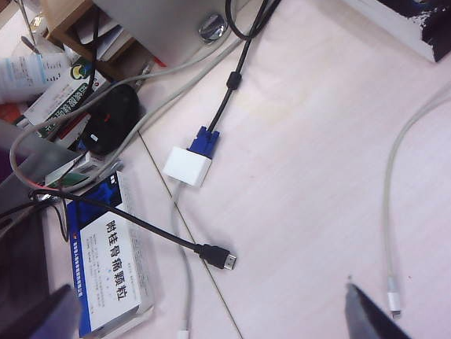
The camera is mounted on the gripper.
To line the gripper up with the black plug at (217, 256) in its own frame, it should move 2.1 cm left and 20.6 cm down.
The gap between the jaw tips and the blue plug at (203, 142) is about 36.3 cm.
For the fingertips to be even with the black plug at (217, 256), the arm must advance 21.6 cm.
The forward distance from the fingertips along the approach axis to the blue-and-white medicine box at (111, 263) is 25.0 cm.
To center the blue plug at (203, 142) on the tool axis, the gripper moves 4.4 cm left and 13.1 cm down.
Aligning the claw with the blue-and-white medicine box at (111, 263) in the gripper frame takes 15.3 cm left and 25.2 cm down.
